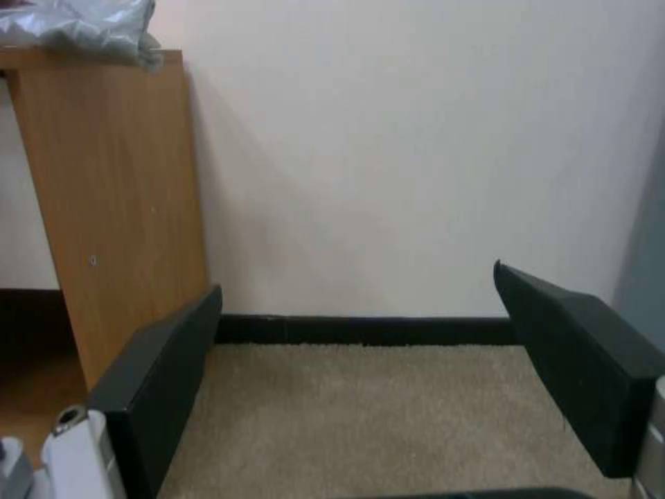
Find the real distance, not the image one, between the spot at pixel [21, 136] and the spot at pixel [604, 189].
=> 33.3 in
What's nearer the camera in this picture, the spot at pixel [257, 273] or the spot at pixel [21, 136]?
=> the spot at pixel [21, 136]
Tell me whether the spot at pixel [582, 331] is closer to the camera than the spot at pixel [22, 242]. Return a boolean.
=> true
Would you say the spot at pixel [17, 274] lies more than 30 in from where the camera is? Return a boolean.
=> false
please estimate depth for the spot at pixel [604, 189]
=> 24.6 in
